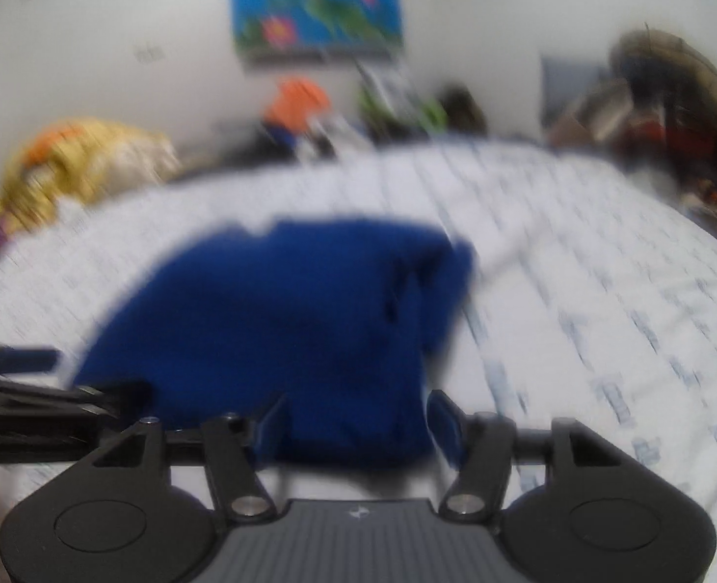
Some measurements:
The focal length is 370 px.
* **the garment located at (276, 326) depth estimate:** 19.6 centimeters
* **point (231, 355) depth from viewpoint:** 18.5 centimeters
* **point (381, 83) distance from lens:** 217.7 centimeters
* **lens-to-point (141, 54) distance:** 155.1 centimeters
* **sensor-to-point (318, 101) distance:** 145.5 centimeters
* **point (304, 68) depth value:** 206.4 centimeters
